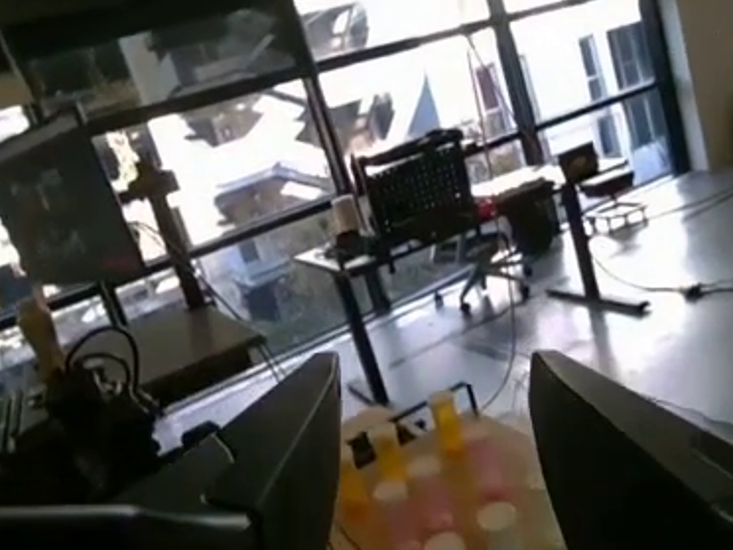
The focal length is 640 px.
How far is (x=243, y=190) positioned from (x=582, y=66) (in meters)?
2.83

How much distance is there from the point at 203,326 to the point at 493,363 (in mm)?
2020

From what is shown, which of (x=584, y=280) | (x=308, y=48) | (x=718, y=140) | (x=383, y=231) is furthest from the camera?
(x=718, y=140)

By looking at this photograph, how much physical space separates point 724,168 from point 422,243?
372.1 cm

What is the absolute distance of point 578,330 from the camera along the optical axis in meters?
3.26

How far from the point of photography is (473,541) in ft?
1.65

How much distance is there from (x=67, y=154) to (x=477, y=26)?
12.424 ft

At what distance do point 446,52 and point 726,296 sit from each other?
239.9 cm

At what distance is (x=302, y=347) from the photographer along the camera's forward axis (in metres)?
4.08

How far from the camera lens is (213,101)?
3.74m

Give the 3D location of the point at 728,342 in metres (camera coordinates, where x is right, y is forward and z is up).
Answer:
(1.555, 2.696, -0.288)

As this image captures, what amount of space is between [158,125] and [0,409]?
8.210 feet

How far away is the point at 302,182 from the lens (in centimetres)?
401.6

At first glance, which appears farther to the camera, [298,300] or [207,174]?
[298,300]

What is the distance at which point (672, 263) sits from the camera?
3.67 meters

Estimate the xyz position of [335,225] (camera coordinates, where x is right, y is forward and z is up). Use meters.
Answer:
(-0.149, 3.201, 0.246)

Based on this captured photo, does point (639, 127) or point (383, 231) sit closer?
point (383, 231)

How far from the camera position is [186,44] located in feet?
11.82

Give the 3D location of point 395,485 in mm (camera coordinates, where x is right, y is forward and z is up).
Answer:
(27, 604, -198)

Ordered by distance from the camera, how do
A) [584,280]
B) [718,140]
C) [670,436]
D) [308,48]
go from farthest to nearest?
[718,140] → [308,48] → [584,280] → [670,436]

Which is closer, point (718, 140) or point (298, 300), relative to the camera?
point (298, 300)

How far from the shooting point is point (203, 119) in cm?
374.1

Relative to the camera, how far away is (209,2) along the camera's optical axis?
3.62 m
